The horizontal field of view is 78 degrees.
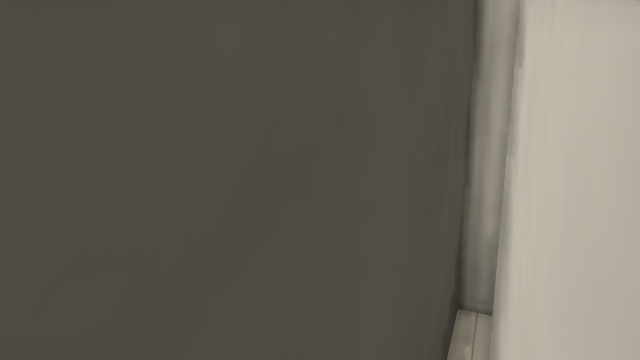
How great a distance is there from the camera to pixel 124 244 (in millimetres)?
175

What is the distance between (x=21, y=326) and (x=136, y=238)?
53 millimetres

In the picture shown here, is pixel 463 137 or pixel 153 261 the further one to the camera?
pixel 463 137

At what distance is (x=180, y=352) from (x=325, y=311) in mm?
206

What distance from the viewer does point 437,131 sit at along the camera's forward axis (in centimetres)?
97.8

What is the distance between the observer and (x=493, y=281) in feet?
6.55

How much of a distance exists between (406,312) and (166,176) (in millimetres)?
701

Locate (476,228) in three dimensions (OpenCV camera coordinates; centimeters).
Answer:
(78.3, 24.3, 197.1)

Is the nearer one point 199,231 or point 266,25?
point 199,231

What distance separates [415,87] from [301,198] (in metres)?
0.46

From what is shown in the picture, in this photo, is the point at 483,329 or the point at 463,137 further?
the point at 483,329

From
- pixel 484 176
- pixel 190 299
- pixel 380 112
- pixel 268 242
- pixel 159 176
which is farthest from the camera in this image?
pixel 484 176

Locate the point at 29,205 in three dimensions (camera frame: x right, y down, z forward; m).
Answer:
(-0.102, 0.009, 0.138)

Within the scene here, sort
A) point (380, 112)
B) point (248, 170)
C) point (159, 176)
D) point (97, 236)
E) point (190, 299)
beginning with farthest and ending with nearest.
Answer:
point (380, 112), point (248, 170), point (190, 299), point (159, 176), point (97, 236)

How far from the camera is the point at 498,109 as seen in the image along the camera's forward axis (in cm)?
180.4

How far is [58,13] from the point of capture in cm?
14.2

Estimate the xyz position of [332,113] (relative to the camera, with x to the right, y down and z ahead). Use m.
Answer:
(0.012, -0.063, 0.375)

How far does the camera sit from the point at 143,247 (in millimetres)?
185

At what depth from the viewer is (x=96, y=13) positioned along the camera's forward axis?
0.509 feet

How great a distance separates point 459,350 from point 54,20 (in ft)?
6.52

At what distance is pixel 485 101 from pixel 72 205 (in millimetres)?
1912

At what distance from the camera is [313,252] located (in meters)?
0.36

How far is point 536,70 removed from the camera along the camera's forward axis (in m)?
0.33
